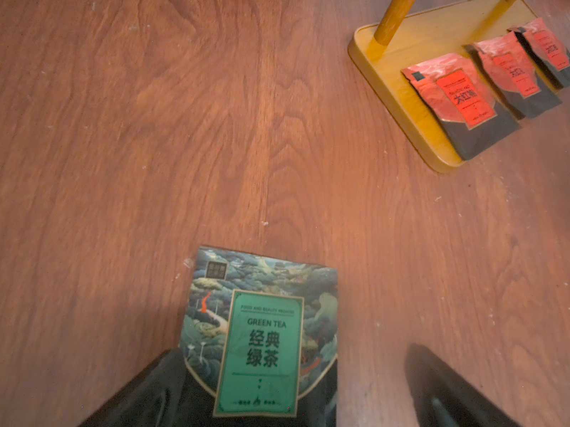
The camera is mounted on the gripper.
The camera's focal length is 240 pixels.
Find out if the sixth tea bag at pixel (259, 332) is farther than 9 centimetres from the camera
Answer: Yes
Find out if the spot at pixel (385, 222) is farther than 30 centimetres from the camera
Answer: No
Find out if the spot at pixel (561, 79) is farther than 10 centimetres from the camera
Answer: Yes
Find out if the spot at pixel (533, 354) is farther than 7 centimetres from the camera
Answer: Yes
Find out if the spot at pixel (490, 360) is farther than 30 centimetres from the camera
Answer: No
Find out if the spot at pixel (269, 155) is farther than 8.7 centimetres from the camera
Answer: Yes
